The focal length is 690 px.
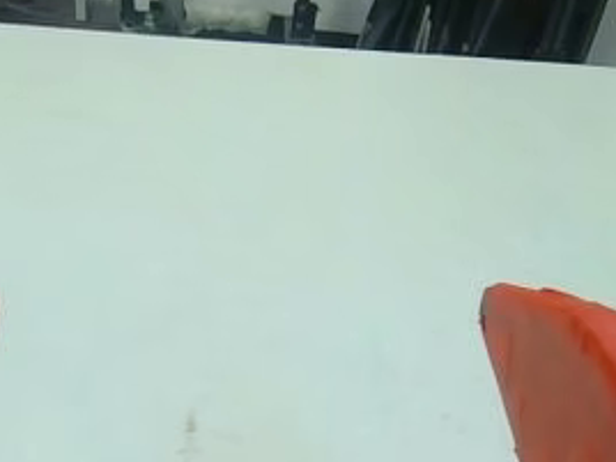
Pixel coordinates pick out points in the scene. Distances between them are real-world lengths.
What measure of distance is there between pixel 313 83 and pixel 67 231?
0.984 ft

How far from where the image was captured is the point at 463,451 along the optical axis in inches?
8.30

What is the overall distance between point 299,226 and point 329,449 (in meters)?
0.149

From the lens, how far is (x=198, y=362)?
0.752 feet

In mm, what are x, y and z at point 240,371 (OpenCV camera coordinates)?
(-23, 47, 229)

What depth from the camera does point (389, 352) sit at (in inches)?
9.94

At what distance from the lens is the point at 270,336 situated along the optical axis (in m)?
0.248

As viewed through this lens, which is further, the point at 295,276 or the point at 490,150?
the point at 490,150

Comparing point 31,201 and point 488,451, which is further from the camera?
point 31,201

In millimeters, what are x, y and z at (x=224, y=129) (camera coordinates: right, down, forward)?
(-52, -61, 437)

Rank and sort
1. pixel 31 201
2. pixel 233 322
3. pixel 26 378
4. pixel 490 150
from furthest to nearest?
pixel 490 150
pixel 31 201
pixel 233 322
pixel 26 378

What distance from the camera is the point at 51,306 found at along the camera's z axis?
0.802 ft

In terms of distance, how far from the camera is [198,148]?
402 mm

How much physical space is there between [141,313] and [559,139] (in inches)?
14.43

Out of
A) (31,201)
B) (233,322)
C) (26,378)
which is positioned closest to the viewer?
(26,378)

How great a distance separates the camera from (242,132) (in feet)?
1.434

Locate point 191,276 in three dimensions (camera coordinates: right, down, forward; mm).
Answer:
(-47, 18, 278)

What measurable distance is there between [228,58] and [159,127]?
0.173 m

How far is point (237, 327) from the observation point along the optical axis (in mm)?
252

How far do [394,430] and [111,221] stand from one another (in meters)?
0.164

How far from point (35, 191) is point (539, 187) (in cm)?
28.0

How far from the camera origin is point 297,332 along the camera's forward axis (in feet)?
0.835

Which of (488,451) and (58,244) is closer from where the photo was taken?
(488,451)
